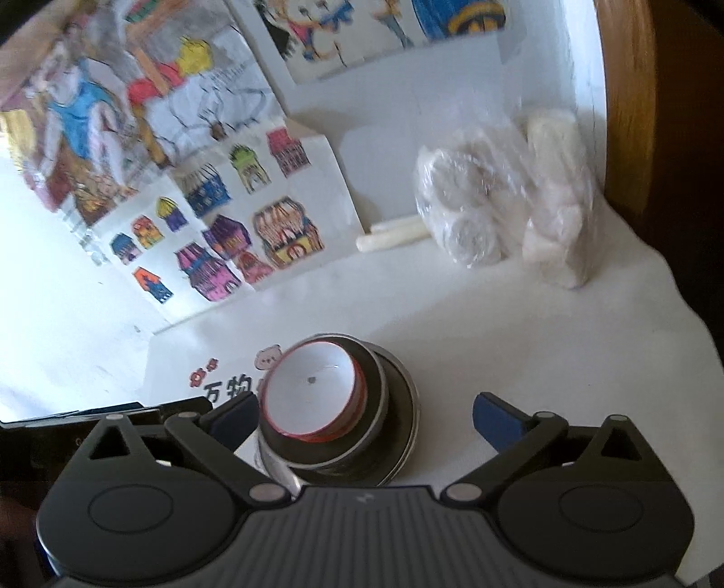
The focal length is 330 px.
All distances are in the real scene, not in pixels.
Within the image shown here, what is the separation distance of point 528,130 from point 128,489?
38.4cm

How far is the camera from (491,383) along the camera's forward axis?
0.929ft

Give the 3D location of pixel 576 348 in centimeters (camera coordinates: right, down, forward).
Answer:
(20.3, 3.5, 26.5)

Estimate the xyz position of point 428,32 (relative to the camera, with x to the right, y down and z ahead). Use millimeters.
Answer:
(72, -312, 263)

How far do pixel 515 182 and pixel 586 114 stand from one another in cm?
21.9

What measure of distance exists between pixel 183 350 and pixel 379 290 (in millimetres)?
343

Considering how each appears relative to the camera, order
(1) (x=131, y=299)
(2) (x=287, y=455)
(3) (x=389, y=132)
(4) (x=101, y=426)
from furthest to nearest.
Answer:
(1) (x=131, y=299)
(3) (x=389, y=132)
(2) (x=287, y=455)
(4) (x=101, y=426)

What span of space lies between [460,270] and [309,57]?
306 mm

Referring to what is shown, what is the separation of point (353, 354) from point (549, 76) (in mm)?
429

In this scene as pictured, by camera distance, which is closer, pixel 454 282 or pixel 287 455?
pixel 287 455

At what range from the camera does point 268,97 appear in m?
0.303

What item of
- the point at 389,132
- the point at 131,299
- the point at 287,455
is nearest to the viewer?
the point at 287,455

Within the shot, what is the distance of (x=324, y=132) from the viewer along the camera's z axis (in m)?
0.346

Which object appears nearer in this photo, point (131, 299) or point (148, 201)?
point (148, 201)

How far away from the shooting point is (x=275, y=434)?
0.269 meters

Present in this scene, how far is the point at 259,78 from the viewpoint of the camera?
0.284m

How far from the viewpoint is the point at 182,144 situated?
321 mm

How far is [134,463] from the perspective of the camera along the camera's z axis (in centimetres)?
5.3

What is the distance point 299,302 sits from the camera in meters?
0.451

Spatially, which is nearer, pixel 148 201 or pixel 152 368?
pixel 148 201

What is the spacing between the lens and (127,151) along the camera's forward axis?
304mm

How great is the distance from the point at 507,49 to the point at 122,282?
67.0 cm

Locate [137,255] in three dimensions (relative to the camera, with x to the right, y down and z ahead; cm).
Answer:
(-35.5, -8.9, 42.1)
